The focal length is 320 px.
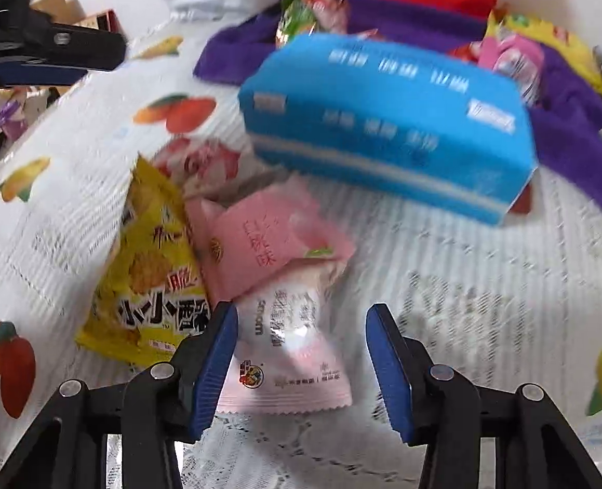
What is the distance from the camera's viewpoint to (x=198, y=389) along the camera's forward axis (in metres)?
0.072

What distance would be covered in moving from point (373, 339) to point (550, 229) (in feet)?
0.477

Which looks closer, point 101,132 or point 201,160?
point 201,160

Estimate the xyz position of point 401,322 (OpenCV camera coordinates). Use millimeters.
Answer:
(45, 36, 138)

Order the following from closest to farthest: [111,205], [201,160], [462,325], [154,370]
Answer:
[154,370]
[462,325]
[201,160]
[111,205]

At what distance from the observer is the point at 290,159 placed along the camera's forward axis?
0.183m

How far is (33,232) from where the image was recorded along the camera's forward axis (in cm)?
18.0

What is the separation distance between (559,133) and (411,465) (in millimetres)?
223

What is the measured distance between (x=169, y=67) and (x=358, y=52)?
9.47 inches

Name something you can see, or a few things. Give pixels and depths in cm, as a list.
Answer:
- bench (476, 291): 14.2 cm
- pink square packet (264, 240): 13.1 cm
- blue box (388, 124): 13.4 cm
- yellow crinkly bag (148, 275): 11.1 cm
- small pale pink snack packet (290, 353): 11.5 cm

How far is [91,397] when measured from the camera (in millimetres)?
66

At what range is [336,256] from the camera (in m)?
0.147

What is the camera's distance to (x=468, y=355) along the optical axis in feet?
0.410

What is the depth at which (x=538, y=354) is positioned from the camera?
0.391ft

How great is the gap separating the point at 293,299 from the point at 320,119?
0.087m

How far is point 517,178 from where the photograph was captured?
0.123 metres

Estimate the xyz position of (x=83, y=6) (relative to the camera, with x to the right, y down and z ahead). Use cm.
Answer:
(-59.9, -63.9, 53.1)

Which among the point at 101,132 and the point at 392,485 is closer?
the point at 392,485
